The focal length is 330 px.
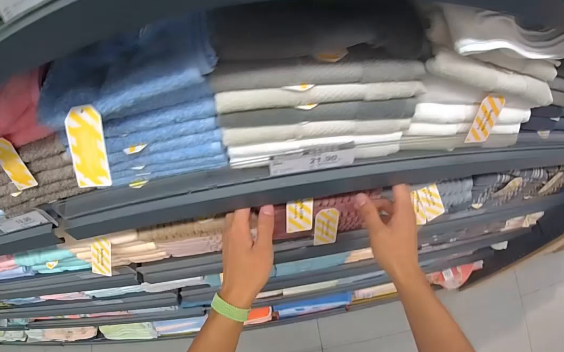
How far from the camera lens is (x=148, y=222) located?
0.465m

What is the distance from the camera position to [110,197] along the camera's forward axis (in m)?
0.392

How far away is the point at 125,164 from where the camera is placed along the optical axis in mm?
358

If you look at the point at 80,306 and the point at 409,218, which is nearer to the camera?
the point at 409,218

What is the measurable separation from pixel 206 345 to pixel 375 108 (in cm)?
34.0

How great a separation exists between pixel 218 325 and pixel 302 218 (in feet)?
0.639

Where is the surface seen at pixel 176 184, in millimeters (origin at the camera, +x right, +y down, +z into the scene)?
(-134, 8, 402)

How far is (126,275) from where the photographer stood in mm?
598

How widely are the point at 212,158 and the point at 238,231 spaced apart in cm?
9.8

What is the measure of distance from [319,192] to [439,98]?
0.208 m

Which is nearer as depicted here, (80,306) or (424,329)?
(424,329)

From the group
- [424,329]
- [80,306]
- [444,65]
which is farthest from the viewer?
[80,306]

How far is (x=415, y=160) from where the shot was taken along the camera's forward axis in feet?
1.399

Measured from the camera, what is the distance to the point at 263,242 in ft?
1.334

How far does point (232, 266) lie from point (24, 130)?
0.319 m

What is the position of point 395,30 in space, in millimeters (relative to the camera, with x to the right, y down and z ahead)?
(104, -142, 277)

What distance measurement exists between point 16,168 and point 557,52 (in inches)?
25.37

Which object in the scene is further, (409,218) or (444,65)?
(409,218)

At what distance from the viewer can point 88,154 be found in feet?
0.912

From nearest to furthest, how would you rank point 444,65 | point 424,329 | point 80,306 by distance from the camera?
point 444,65 → point 424,329 → point 80,306

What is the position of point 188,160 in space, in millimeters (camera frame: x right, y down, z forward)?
(-109, -20, 375)

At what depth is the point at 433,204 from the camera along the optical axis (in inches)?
20.56

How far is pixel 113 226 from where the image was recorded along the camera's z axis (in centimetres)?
43.3
